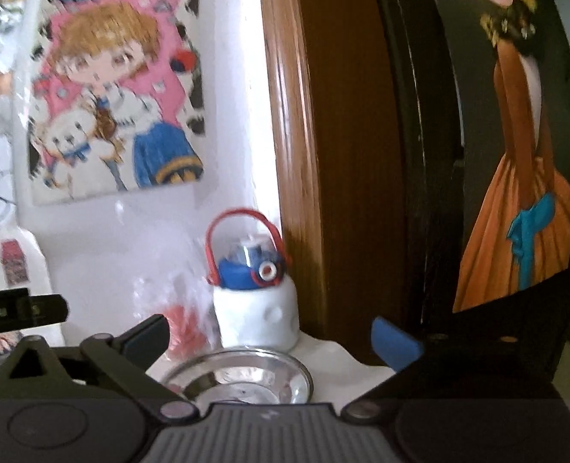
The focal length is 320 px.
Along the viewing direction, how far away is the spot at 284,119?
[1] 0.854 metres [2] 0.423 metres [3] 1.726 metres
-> [2] 0.423 metres
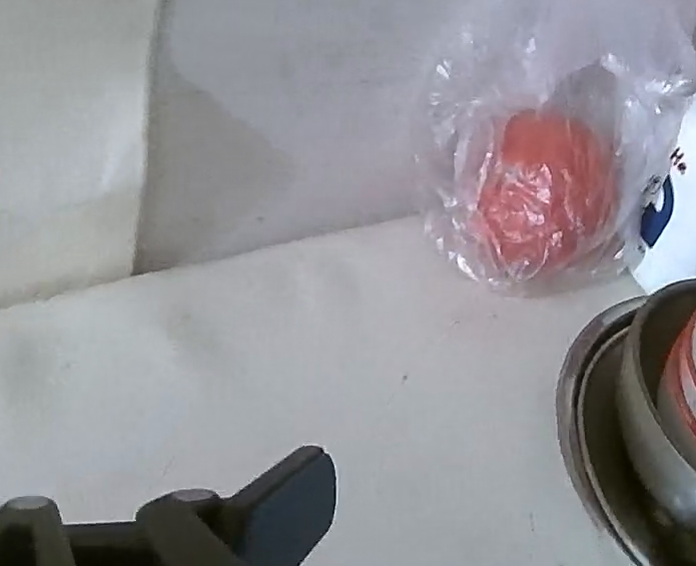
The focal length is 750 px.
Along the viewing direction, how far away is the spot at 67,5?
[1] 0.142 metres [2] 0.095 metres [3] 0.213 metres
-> [3] 0.213 metres
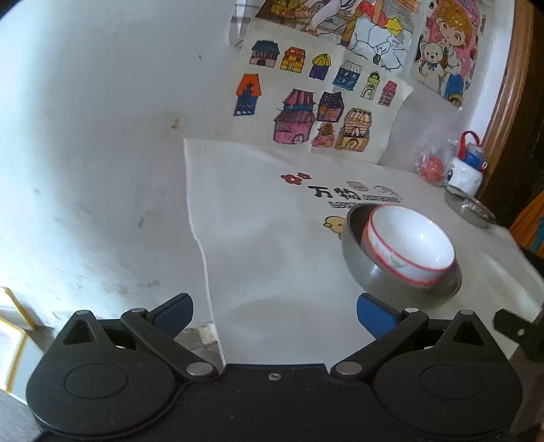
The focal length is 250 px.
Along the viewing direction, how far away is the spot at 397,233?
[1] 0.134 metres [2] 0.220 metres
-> [2] 0.220 metres
